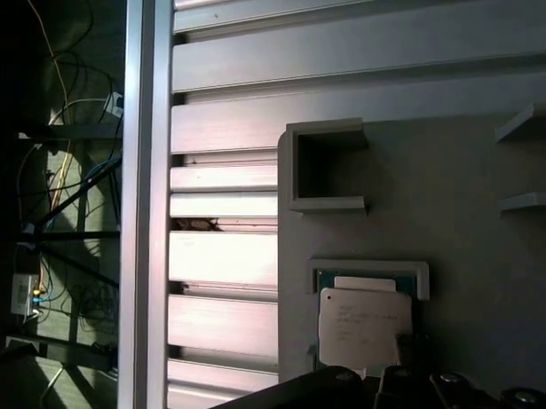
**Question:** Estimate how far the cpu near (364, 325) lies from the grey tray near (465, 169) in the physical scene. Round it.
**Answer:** It's about 9 centimeters.

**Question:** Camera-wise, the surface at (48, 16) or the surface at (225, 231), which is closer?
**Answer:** That's the surface at (225, 231).

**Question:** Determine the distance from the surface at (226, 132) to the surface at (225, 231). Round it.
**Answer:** The distance is about 6 centimeters.

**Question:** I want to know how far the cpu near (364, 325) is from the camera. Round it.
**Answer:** About 16 centimeters.

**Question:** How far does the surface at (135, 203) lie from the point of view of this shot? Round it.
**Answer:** I'd estimate 24 centimeters.

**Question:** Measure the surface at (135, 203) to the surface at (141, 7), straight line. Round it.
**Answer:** 14 centimeters or so.

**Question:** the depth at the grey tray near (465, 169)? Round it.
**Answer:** That's 18 centimeters.

